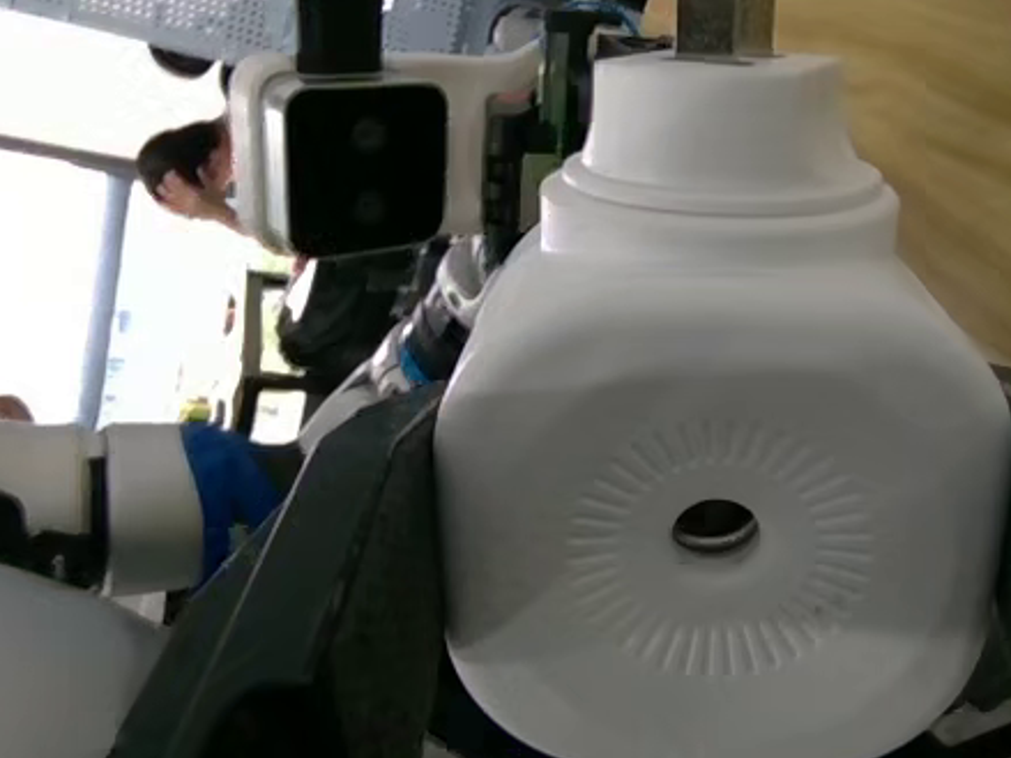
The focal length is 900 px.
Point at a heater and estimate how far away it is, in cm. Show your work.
Location: (717, 514)
Endpoints: (474, 317), (975, 351)
Apparent span = sqrt((975 - 474)^2 + (351 - 317)^2) = 502 px
Real span ≈ 4.7 cm
Distance = focal length * real span / apparent span = 900 * 4.7 / 502 = 8.4 cm
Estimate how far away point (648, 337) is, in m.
0.08
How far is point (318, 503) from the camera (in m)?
0.07
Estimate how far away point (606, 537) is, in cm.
8.6
